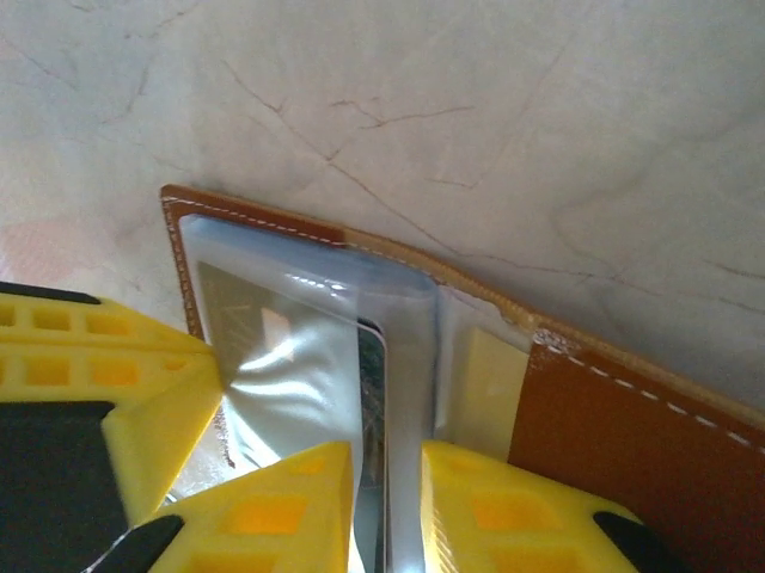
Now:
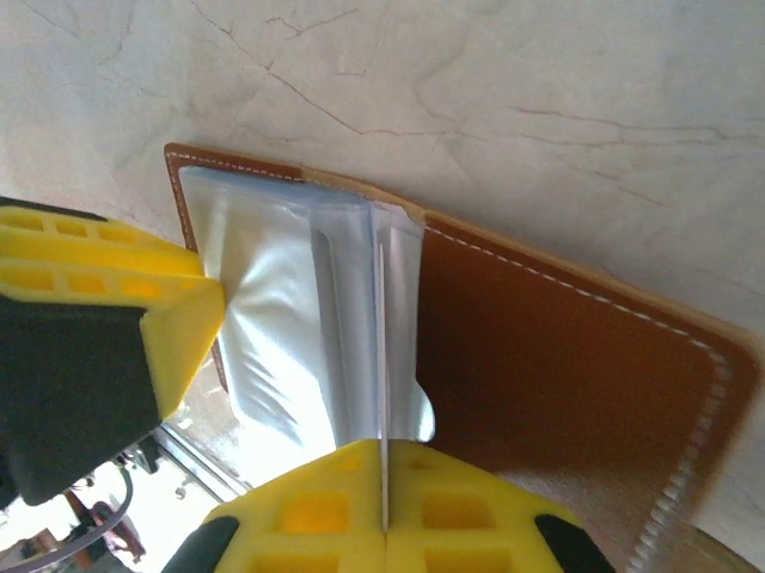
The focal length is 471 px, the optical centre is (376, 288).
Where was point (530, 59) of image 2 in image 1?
[759, 207]
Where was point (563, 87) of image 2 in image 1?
out of view
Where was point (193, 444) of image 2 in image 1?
hidden
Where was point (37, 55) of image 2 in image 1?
[27, 104]
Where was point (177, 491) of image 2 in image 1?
hidden
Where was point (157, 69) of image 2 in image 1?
[176, 139]
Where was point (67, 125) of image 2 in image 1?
[61, 182]
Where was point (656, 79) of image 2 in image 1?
out of view
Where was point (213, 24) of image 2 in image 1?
[256, 98]
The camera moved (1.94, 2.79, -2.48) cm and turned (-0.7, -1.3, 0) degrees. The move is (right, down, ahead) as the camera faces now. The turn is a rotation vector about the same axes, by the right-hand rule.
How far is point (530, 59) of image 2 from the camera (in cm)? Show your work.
Same point in image 1: (759, 207)
Lens distortion: small
Without the rotation = (759, 207) rotated by (0.7, 1.3, 0) degrees = (778, 199)
Disparity in x = 778 - 530 = 248 px
Pixels from centre = 778 - 376 = 402 px
Depth = (focal length · move right - pixels from centre · move ahead) / disparity = (471 · 1.94 - 402 · (-2.48)) / 248 = (913.74 - (-996.96)) / 248 = 1910.7 / 248 = 7.7 cm
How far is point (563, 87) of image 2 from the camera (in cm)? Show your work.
Same point in image 1: out of view, so can't triangulate
Depth ≈ 7.5 cm
